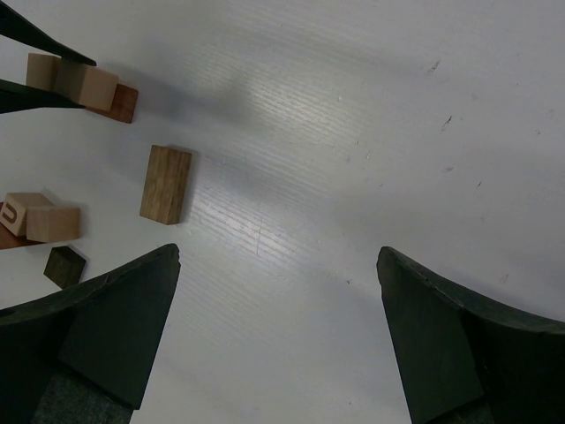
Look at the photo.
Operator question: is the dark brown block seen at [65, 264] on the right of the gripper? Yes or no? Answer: no
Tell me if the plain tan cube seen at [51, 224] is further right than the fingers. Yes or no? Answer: no
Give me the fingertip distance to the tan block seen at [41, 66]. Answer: 25.7 cm
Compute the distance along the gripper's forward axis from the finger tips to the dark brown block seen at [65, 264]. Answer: 8.1 cm
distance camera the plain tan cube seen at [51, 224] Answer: 30.0 cm
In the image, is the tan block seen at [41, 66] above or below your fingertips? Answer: above
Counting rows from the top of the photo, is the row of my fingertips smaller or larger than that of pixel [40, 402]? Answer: smaller
